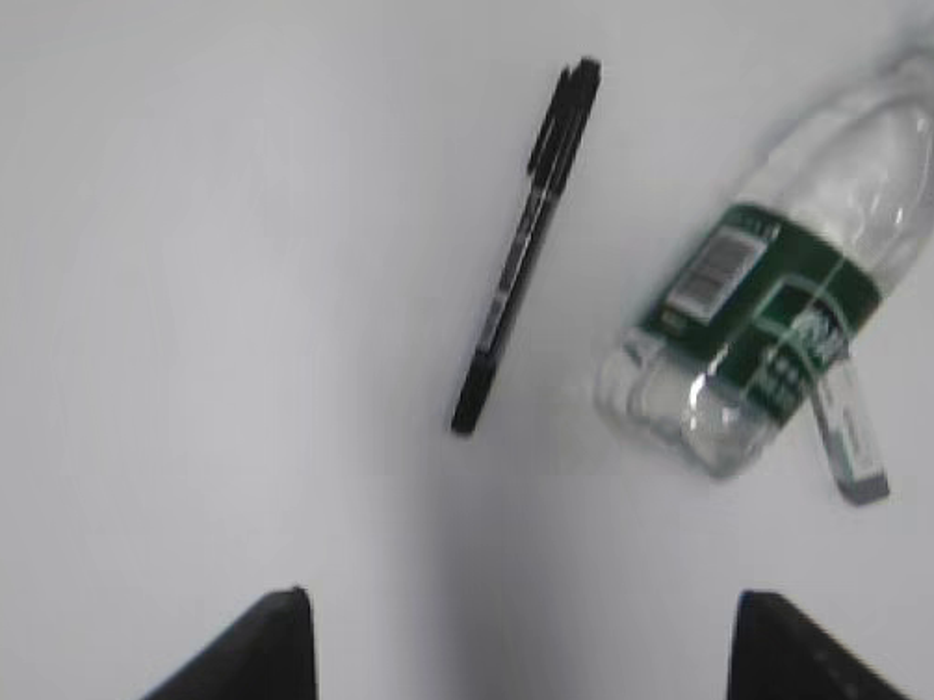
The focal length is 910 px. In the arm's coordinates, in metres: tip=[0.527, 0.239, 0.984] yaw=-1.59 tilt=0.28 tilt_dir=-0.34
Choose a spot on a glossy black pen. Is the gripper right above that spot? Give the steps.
Glossy black pen: at (557, 143)
Going straight down, the gripper lands at: (458, 443)
Offset right in the picture ~ 0.032 m
Offset up in the picture ~ 0.103 m
Picture right, in the arm's axes = (cos(yaw), sin(yaw)) = (cos(-1.59), sin(-1.59)) = (-0.019, -1.000)
Picture up, in the arm's axes = (-sin(yaw), cos(yaw)) = (1.000, -0.019)
Move = offset right * picture right + offset up * picture up = 0.032 * (-0.019, -1.000) + 0.103 * (1.000, -0.019) = (0.102, -0.034) m
Goal = tip + move = (0.527, 0.239) + (0.102, -0.034) = (0.629, 0.205) m
Distance to move = sqrt(0.102**2 + (-0.034)**2) = 0.108 m
Lined up (within 0.02 m)? 0.108 >= 0.02, so no
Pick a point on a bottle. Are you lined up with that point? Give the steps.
Bottle: at (829, 223)
Going straight down, the gripper lands at: (458, 443)
Offset right in the picture ~ 0.108 m
Offset up in the picture ~ 0.073 m
Picture right, in the arm's axes = (cos(yaw), sin(yaw)) = (cos(-1.59), sin(-1.59)) = (-0.019, -1.000)
Picture up, in the arm's axes = (-sin(yaw), cos(yaw)) = (1.000, -0.019)
Move = offset right * picture right + offset up * picture up = 0.108 * (-0.019, -1.000) + 0.073 * (1.000, -0.019) = (0.071, -0.109) m
Goal = tip + move = (0.527, 0.239) + (0.071, -0.109) = (0.598, 0.130) m
Distance to move = sqrt(0.071**2 + (-0.109)**2) = 0.130 m
Lined up (within 0.02 m)? 0.130 >= 0.02, so no
